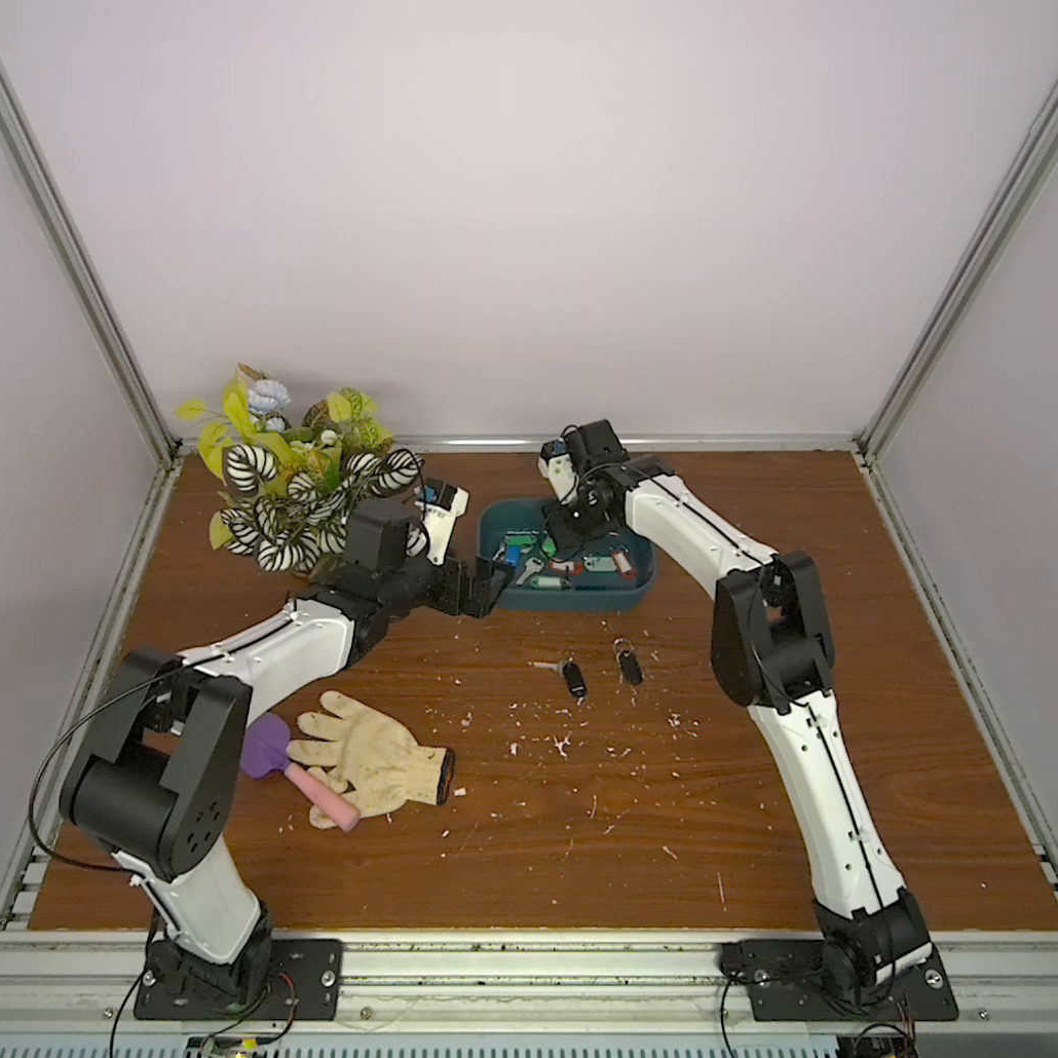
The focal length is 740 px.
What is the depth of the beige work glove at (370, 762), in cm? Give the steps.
Real size ~ 10.0 cm
Opposite edges: (350, 801), (391, 723)
Size in pixels = sqrt((391 - 350)**2 + (801 - 723)**2) = 88 px
Distance = focal length * real size / size in pixels = 740 * 10.0 / 88 = 84.1 cm
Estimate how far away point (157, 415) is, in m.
1.207
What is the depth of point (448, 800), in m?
0.871
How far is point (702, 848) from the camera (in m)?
0.839
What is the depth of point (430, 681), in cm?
97.4
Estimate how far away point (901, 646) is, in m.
1.002
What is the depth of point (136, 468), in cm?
122.7
